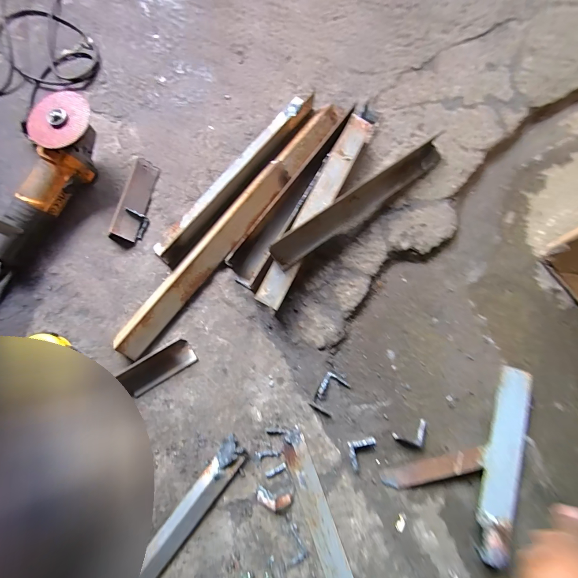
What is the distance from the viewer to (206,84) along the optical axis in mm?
590

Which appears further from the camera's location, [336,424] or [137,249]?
[137,249]

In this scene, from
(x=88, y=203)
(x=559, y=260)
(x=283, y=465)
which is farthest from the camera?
(x=88, y=203)

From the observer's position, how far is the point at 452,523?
1.436ft

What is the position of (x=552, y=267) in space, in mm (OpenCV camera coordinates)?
(442, -37, 506)

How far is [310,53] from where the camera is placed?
60.8 centimetres

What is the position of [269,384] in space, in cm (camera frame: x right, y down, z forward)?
(-3.0, 14.7, 46.5)

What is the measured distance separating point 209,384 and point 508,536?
1.475 feet

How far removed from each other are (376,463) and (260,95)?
67.1 cm

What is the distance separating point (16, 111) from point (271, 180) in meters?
0.553

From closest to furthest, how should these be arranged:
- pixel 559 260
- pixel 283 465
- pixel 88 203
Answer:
pixel 283 465 < pixel 559 260 < pixel 88 203

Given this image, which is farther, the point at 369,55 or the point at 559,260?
the point at 369,55

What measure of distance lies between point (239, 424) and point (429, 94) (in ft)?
2.247

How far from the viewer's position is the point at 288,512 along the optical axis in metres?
0.423

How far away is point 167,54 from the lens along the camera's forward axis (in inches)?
24.28

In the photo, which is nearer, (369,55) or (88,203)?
(88,203)

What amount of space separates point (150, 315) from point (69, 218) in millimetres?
252

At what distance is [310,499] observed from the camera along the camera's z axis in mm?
408

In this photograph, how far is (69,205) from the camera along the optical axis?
1.760 ft

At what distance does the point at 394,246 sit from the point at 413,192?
107 millimetres

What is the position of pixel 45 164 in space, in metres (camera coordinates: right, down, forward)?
(-0.396, -0.202, 0.491)

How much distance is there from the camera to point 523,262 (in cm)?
52.1

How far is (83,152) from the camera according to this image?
504 mm
